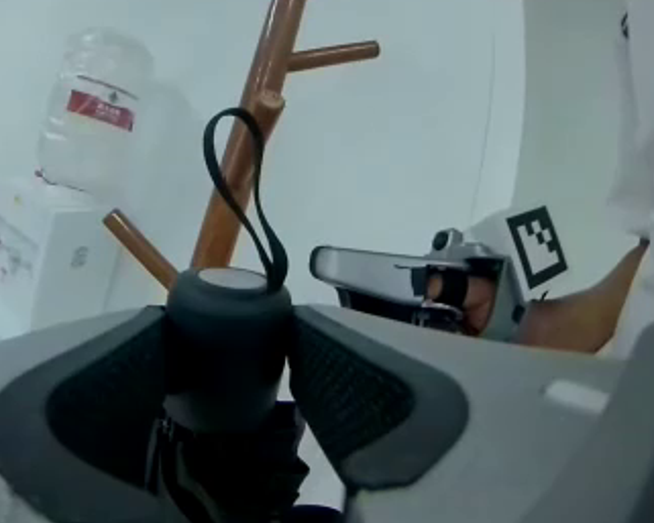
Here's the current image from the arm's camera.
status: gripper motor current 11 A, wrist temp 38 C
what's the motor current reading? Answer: The gripper motor current is 11 A.
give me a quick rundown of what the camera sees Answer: A dark cylindrical object with a black wrist loop sits between the gripper's two dark jaws, in front of a brown wooden stand with pegs. On the right, a person's hand is holding a device with a black and white square marker on it. A clear plastic bottle with a red and white label is on a white box-like unit at the left, against a pale wall.
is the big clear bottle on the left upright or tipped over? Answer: Upright.
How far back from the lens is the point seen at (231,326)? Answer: Around 10.2 cm.
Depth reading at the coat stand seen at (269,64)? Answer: Close to 21.0 cm.
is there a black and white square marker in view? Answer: Yes, on the right.
